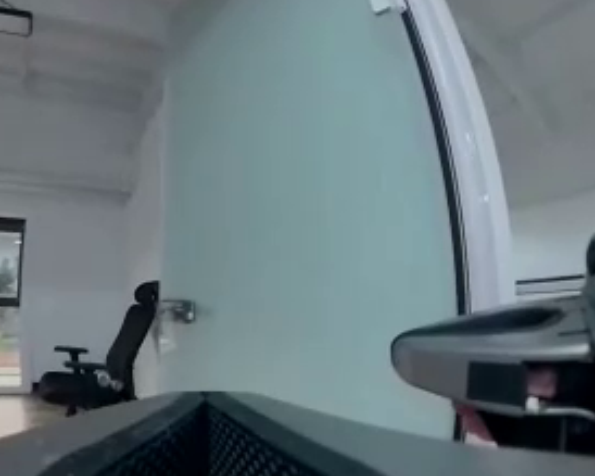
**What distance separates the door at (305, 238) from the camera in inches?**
33.7 in

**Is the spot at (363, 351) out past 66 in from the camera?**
nope

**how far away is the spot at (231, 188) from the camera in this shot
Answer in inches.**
40.0 in

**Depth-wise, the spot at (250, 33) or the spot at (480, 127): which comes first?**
the spot at (480, 127)

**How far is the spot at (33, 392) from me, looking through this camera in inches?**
97.6 in

